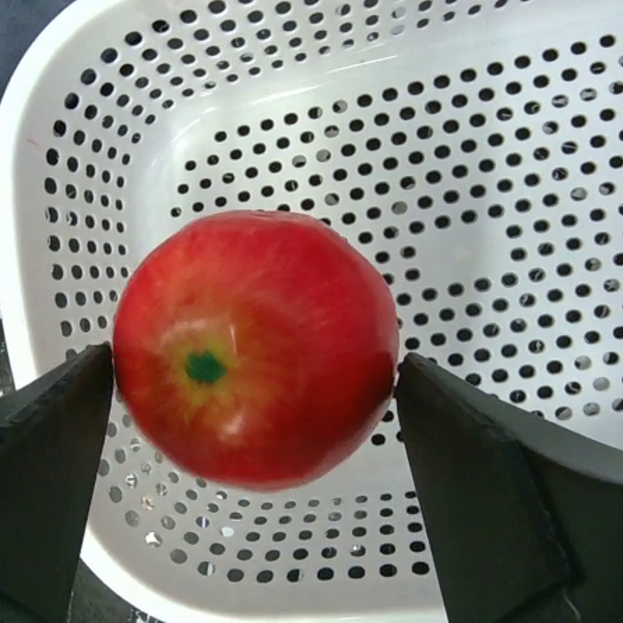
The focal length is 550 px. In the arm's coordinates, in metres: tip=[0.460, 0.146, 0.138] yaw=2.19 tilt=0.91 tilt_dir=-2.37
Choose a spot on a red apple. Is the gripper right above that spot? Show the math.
Red apple: at (253, 348)
Going straight down, the gripper lands at: (249, 364)
Offset right in the image ~ 0.007 m
Offset up in the image ~ 0.006 m
Image right, in the arm's axes = (cos(yaw), sin(yaw)) = (cos(2.19), sin(2.19)) = (-0.580, 0.814)
Image up, in the arm's axes = (-sin(yaw), cos(yaw)) = (-0.814, -0.580)
Move = offset right * image right + offset up * image up = 0.007 * (-0.580, 0.814) + 0.006 * (-0.814, -0.580) = (-0.009, 0.002) m
New position = tip + move = (0.460, 0.146) + (-0.009, 0.002) = (0.451, 0.148) m
Distance to move = sqrt((-0.009)**2 + 0.002**2) = 0.009 m
Lined up (within 0.02 m)? 0.009 < 0.02, so yes
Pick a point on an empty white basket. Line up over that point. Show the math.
Empty white basket: at (502, 162)
Going straight down, the gripper lands at: (249, 364)
Offset right in the image ~ 0.094 m
Offset up in the image ~ 0.080 m
Image right, in the arm's axes = (cos(yaw), sin(yaw)) = (cos(2.19), sin(2.19)) = (-0.580, 0.814)
Image up, in the arm's axes = (-sin(yaw), cos(yaw)) = (-0.814, -0.580)
Move = offset right * image right + offset up * image up = 0.094 * (-0.580, 0.814) + 0.080 * (-0.814, -0.580) = (-0.120, 0.030) m
New position = tip + move = (0.460, 0.146) + (-0.120, 0.030) = (0.340, 0.176) m
Distance to move = sqrt((-0.120)**2 + 0.030**2) = 0.124 m
Lined up to begin with (within 0.02 m)? 0.124 >= 0.02, so no
